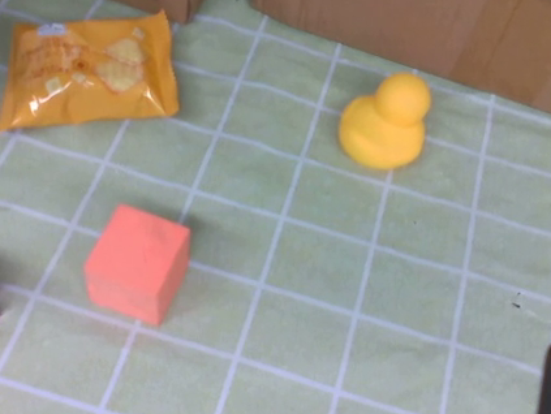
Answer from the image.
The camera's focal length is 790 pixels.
i need the depth for the duck seen at 383,125
(Unit: mm) No need to be exact. Number only. 413
i need the depth for the spot at 211,198
(Unit: mm) No need to be exact. Number only. 405
i need the depth for the spot at 457,184
(Unit: mm) No need to be exact. Number only. 430
i need the depth for the spot at 279,120
(Unit: mm) No need to be exact. Number only. 438
i need the depth for the spot at 91,172
(Unit: mm) No need to be exact. Number only. 404
i need the depth for the spot at 508,328
(Unit: mm) No need to be exact. Number only. 386
